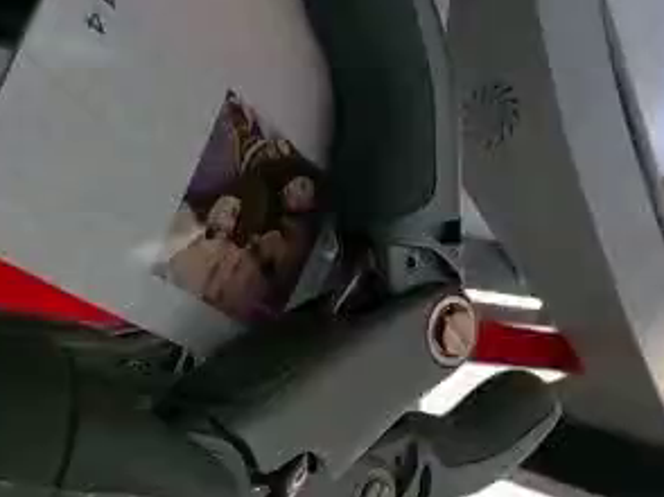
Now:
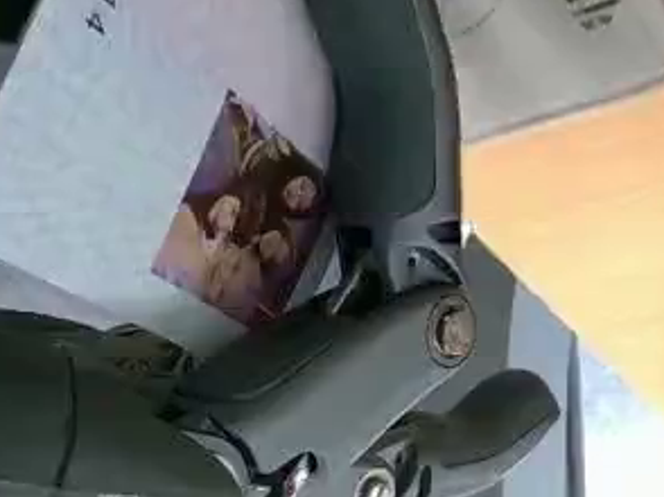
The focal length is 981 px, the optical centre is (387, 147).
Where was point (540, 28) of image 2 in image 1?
out of view
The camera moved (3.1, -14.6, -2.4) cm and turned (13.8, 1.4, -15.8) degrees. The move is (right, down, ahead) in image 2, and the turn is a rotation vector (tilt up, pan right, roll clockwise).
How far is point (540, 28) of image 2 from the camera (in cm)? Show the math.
Match in image 1: out of view, so can't triangulate
Estimated depth ≈ 19.3 cm
